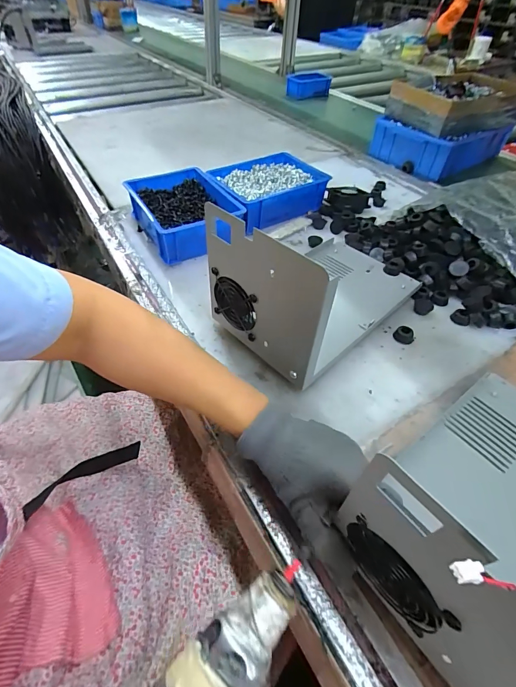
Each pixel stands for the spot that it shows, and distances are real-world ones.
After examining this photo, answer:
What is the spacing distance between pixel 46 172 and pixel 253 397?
1.032m

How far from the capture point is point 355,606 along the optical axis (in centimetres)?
28.2

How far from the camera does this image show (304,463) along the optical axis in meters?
0.280

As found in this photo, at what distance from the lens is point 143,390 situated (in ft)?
1.089

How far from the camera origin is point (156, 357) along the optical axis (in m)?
0.304

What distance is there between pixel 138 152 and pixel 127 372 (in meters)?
0.803

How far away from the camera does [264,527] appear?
0.315 metres

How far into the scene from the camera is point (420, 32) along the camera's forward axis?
1.993 m

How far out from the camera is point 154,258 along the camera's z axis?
1.829 ft

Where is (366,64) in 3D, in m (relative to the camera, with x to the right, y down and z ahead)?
(0.651, -1.691, 2.070)

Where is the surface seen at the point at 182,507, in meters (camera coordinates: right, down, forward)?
(-0.099, 0.209, 0.466)

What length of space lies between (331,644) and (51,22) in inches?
112.34

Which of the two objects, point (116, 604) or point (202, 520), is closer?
point (116, 604)

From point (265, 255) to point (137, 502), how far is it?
31.9 cm

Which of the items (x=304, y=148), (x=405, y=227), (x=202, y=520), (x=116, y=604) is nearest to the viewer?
(x=116, y=604)

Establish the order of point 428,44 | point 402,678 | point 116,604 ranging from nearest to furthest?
point 402,678, point 116,604, point 428,44

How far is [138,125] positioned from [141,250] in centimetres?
68.3

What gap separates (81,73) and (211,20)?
81.5cm

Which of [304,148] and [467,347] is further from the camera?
[304,148]

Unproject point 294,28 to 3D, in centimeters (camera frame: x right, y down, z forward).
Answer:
(19.8, -174.3, 185.9)

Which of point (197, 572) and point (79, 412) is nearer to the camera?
point (197, 572)

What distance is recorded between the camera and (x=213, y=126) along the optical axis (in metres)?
1.003

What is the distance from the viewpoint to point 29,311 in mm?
241
